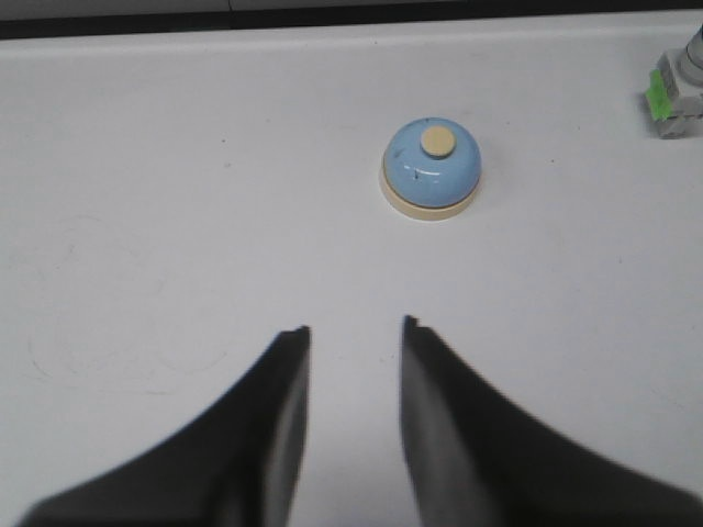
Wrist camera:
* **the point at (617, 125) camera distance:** 36 cm
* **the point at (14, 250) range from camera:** 33 cm
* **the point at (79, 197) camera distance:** 34 cm
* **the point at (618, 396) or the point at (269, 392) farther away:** The point at (618, 396)
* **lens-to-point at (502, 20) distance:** 40 cm
